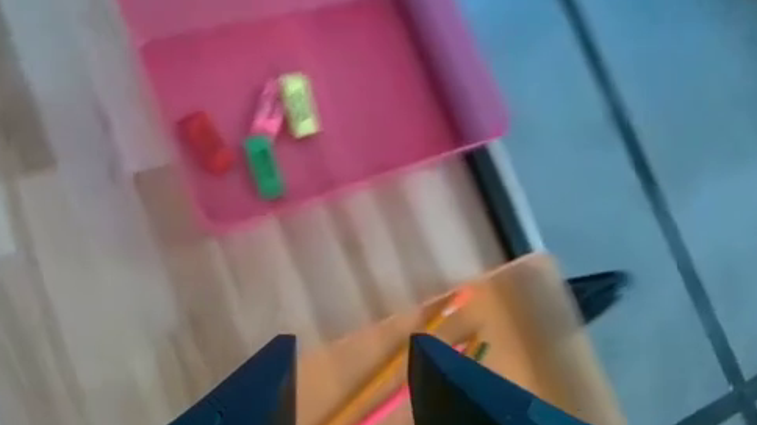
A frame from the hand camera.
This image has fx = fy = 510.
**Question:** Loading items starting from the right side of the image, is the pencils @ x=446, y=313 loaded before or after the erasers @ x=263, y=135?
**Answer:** before

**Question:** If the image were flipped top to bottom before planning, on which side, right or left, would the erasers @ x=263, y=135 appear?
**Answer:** left

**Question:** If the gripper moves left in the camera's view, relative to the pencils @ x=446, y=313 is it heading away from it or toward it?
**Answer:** away from it

